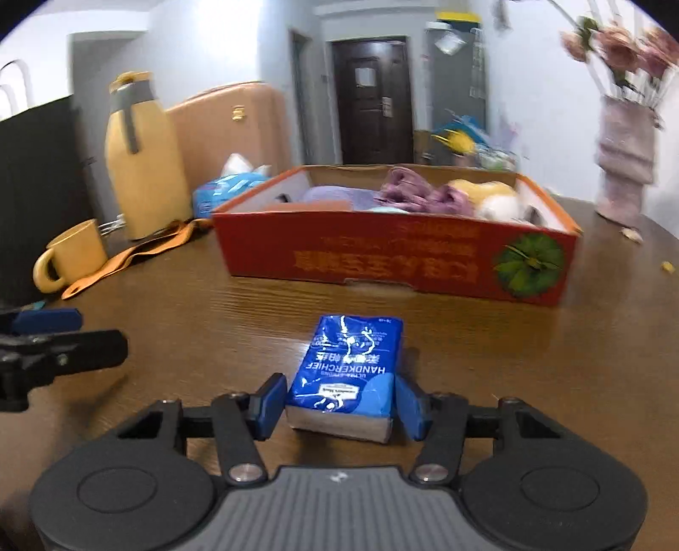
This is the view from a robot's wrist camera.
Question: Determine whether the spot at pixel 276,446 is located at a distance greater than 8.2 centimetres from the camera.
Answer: Yes.

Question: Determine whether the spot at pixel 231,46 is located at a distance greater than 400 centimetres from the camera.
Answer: No.

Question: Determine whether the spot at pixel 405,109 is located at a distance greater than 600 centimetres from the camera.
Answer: No.

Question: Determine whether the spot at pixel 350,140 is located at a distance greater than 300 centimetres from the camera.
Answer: Yes.

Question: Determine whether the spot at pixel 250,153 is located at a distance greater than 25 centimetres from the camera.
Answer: Yes.

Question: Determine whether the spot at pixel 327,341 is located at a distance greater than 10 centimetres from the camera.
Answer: Yes.

